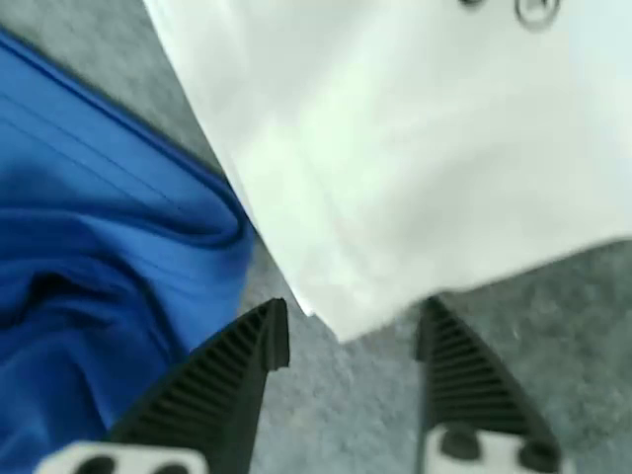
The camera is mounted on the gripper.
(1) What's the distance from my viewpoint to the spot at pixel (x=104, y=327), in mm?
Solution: Approximately 125 mm
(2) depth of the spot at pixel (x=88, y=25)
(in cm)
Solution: Approximately 11.7 cm
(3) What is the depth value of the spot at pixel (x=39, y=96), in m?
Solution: Approximately 0.120 m
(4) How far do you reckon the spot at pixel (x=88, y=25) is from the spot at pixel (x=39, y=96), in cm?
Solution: Approximately 2.3 cm
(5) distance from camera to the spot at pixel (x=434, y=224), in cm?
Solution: Approximately 12.4 cm
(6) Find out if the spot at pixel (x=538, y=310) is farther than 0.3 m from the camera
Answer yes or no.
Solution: No
